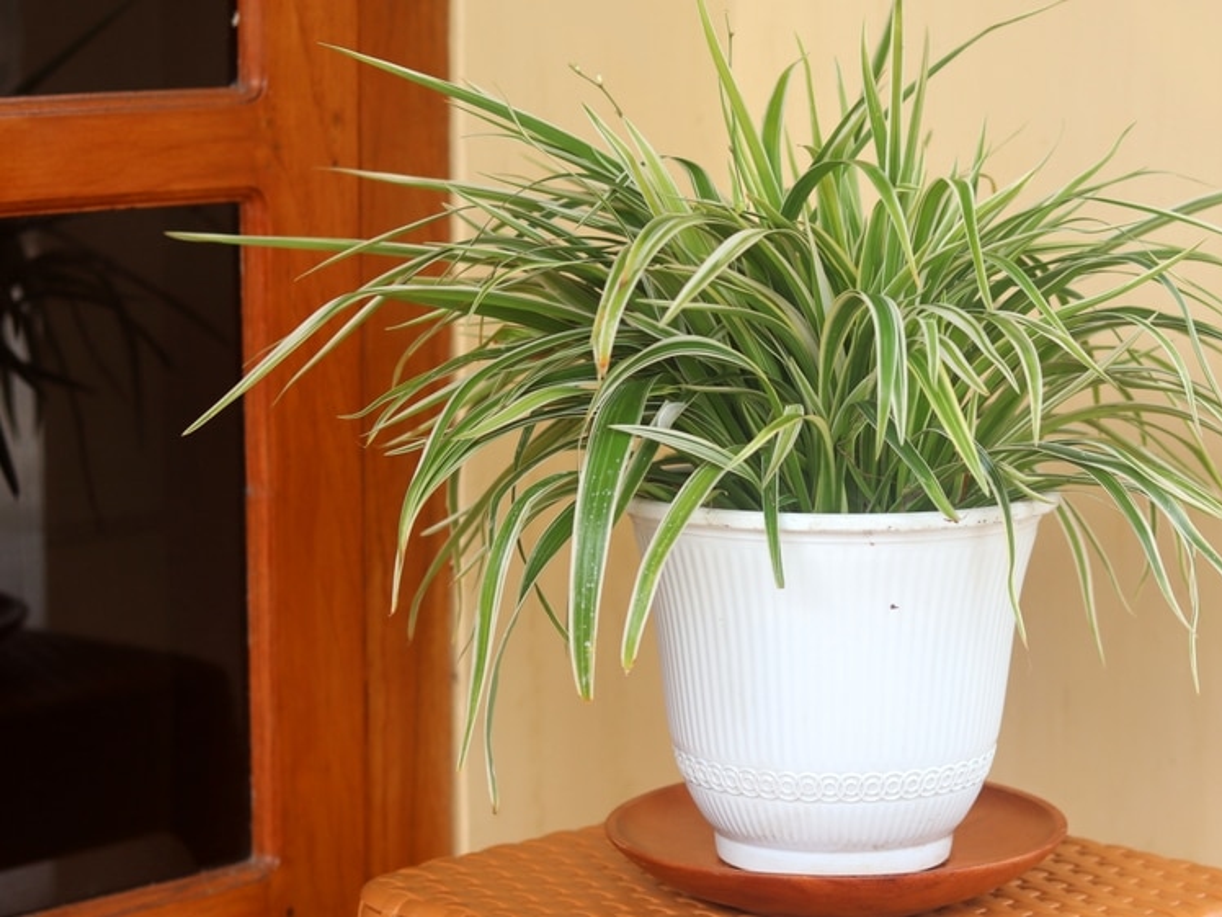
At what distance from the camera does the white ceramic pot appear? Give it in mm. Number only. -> 1186
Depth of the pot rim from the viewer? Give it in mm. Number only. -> 1169
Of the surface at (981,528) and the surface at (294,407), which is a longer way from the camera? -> surface at (294,407)
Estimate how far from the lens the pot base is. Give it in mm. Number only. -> 1214
